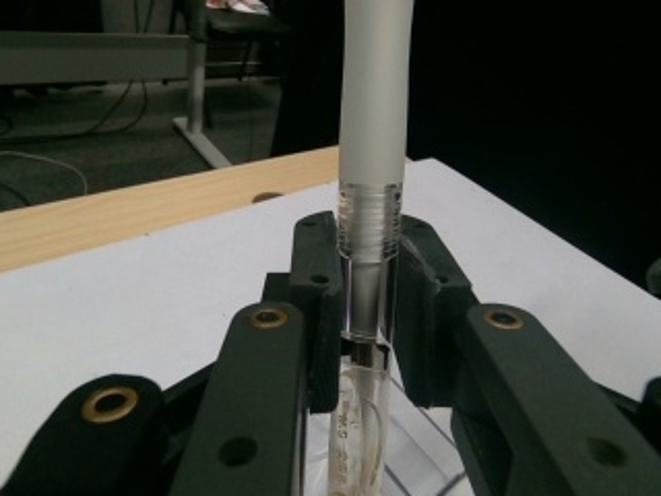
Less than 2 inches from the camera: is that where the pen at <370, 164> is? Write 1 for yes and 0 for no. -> 0
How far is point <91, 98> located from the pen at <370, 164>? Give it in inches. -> About 83.9 inches, straight-line.
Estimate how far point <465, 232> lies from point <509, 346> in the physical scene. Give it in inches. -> Somewhere around 16.9 inches.
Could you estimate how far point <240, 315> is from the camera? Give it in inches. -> The camera is 2.9 inches from point <240, 315>.
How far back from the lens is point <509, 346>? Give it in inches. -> It's 2.7 inches away.
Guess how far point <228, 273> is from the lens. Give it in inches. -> About 13.9 inches from the camera.
